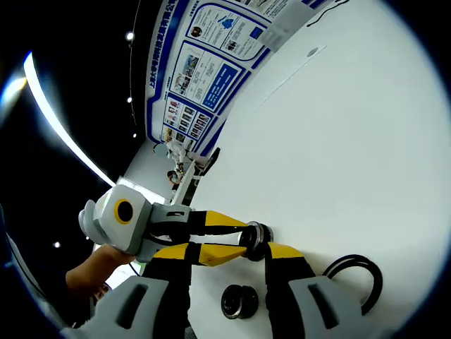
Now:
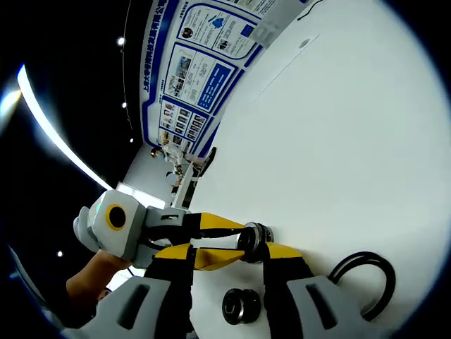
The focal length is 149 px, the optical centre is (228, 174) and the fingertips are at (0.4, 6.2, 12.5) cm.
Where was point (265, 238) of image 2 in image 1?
[266, 236]
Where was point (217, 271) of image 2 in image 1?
[218, 267]
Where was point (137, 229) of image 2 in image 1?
[142, 224]
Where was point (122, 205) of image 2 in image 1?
[130, 200]
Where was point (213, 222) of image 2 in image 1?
[218, 219]
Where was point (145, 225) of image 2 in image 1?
[150, 221]
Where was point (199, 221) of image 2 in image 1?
[204, 218]
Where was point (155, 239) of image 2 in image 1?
[159, 234]
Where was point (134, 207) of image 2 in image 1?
[141, 203]
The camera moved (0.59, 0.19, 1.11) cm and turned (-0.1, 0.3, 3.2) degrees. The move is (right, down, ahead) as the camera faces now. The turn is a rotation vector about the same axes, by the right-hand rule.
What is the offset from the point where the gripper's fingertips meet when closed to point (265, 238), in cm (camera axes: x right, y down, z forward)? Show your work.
Match in image 1: (266, 236)
Lens distortion: small
Corrected for the turn = (266, 236) rotated by (0.1, -0.3, -3.2) degrees = (269, 233)
Shift in y = 233 - 238 = -5 px, too small to triangulate
Depth: about 12.5 cm
Right of the camera: about 3.4 cm
Down from the camera: about 5.8 cm
Offset = (right, down, depth) - fingertips = (3.4, 5.8, 12.5) - (0.4, 6.2, 12.5) = (3.0, -0.4, 0.0) cm
Between the fingers? maybe
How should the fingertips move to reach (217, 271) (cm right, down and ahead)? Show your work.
Match in image 1: (218, 267)
Lens distortion: too large to triangulate
Depth: about 19.3 cm
Right of the camera: about -1.7 cm
Down from the camera: about 14.7 cm
Offset = (right, down, depth) - fingertips = (-1.7, 14.7, 19.3) - (0.4, 6.2, 12.5) = (-2.1, 8.5, 6.8) cm
Between the fingers? no
